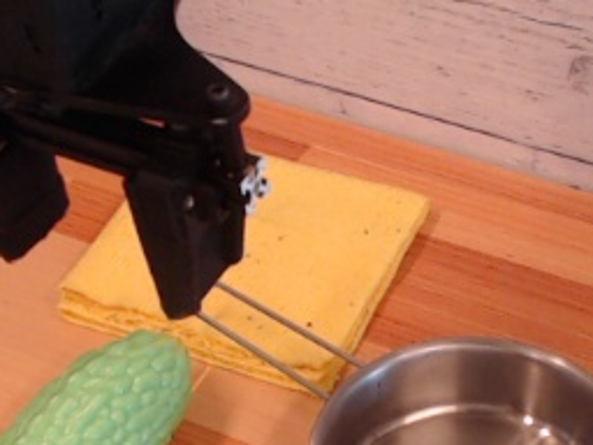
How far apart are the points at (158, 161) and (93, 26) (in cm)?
3.2
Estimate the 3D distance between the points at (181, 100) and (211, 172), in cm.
1.9
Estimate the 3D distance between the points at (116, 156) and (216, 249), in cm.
3.7
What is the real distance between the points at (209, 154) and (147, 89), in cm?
2.0
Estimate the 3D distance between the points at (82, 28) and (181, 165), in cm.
3.6
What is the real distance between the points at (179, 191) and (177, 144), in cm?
1.1
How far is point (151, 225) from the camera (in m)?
0.321
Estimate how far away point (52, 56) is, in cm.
29.9
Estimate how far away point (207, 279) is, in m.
0.350
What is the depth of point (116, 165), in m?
0.328
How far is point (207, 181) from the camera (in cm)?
31.4
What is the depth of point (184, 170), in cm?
30.9
